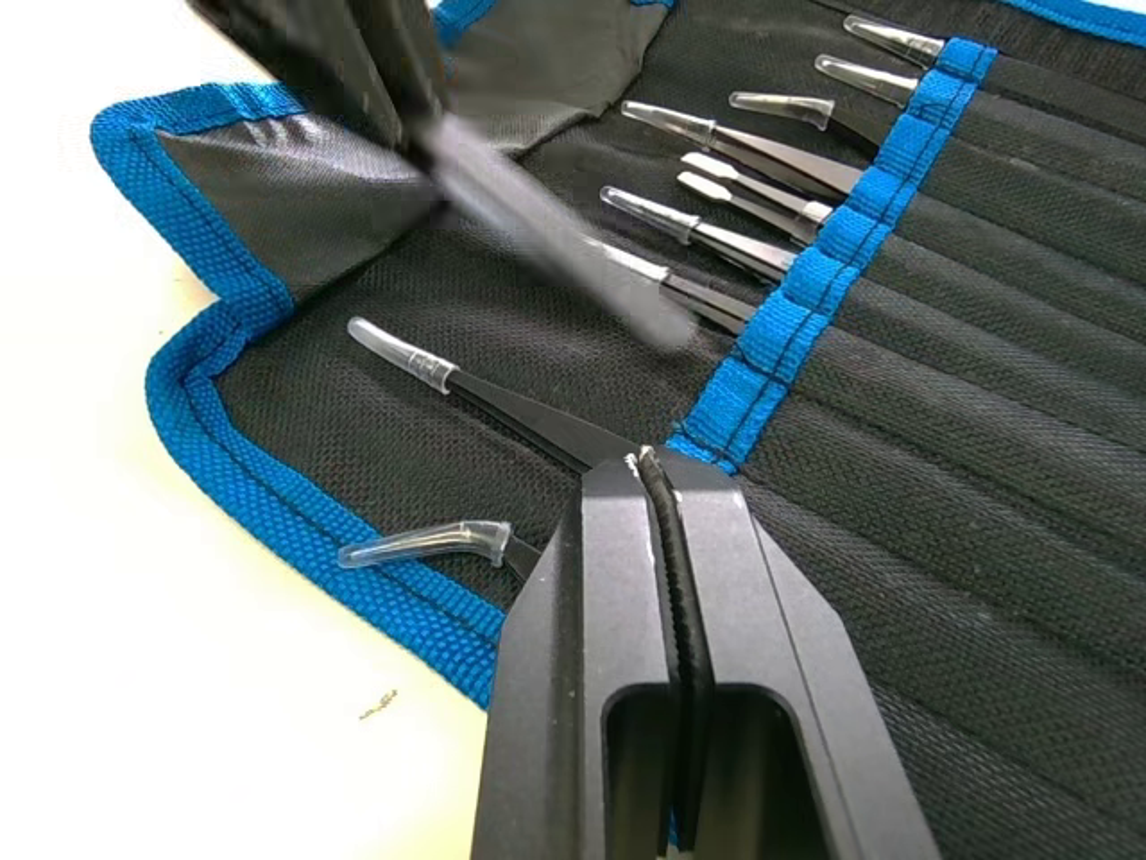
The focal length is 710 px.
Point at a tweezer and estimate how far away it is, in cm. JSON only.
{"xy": [821, 178], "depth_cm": 16.6}
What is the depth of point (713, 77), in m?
0.193
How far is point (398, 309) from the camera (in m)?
0.141
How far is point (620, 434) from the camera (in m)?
0.125
